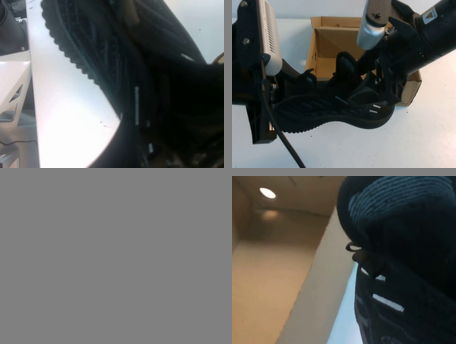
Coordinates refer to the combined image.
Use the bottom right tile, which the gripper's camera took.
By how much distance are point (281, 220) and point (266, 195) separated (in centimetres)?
4.7

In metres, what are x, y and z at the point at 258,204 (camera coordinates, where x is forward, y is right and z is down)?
(0.606, -0.144, -0.093)

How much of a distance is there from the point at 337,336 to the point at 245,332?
0.136 m

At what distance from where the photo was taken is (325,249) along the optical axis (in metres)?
0.402

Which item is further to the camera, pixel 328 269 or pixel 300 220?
pixel 300 220

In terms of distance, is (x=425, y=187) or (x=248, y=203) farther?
(x=248, y=203)

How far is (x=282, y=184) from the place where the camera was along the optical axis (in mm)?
517

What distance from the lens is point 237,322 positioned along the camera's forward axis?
52.4 cm

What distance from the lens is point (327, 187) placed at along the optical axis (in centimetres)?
48.2

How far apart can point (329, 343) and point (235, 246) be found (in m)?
0.235

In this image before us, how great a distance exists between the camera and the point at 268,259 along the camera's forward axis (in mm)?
561

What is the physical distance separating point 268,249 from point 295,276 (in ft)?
0.247

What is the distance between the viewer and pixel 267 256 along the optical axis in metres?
0.564

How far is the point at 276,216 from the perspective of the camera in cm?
59.8

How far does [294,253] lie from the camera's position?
21.72 inches

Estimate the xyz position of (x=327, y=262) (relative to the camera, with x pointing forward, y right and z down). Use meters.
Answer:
(0.416, -0.019, 0.003)

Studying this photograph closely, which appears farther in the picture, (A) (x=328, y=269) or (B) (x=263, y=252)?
(B) (x=263, y=252)
